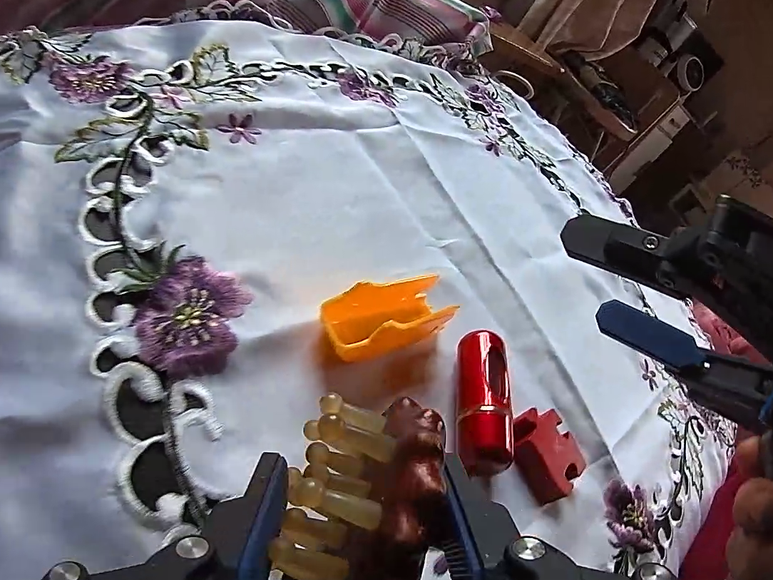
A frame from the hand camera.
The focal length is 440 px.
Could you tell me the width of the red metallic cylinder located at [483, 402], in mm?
26 millimetres
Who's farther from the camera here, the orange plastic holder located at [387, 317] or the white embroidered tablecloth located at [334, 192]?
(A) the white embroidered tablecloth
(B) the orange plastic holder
(A)
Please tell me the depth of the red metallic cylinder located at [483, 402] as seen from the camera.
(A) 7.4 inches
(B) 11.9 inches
(A)
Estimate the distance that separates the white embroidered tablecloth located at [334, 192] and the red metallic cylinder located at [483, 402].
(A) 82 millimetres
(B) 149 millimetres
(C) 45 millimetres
(B)
